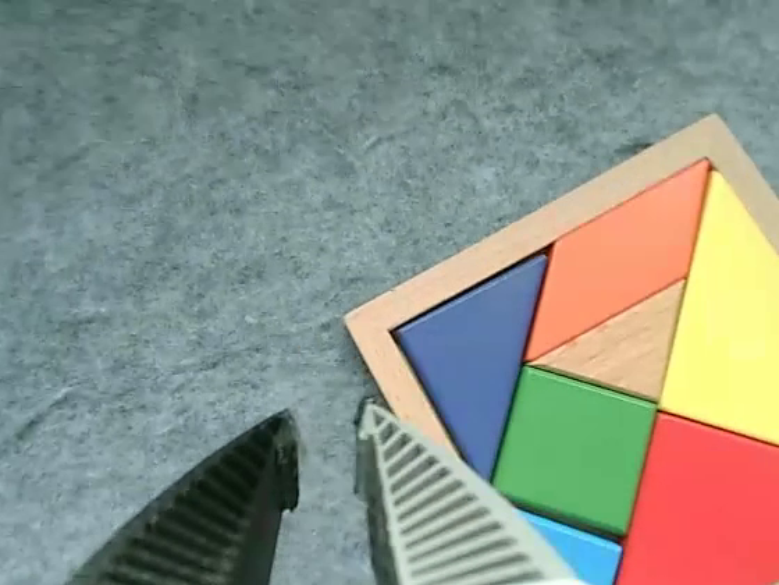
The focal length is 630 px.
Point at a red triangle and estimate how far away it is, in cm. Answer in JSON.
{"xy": [703, 536], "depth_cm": 16.0}
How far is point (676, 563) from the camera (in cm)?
16.0
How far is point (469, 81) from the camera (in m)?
0.194
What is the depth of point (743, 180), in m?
0.173
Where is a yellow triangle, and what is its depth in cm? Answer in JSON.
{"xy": [721, 376], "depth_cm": 16.6}
